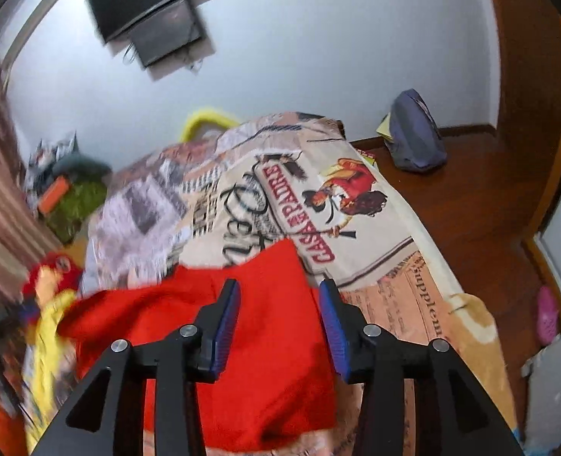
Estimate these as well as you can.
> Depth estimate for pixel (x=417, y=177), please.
1112 mm.
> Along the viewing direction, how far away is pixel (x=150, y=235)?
547 mm.
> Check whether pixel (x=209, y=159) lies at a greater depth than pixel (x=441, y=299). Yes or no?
Yes.
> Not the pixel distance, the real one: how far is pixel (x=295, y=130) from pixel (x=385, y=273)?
443 mm.
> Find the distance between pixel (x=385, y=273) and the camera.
296 mm.
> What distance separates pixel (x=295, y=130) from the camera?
584 mm.
